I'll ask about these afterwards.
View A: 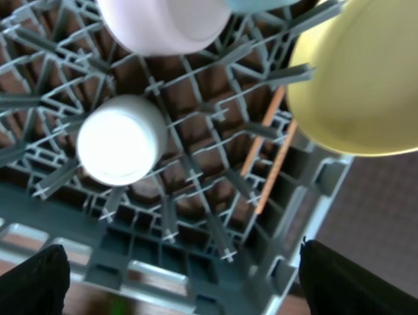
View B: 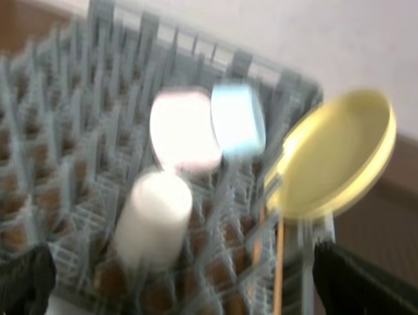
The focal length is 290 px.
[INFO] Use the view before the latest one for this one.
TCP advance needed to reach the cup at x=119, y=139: 0.108 m.
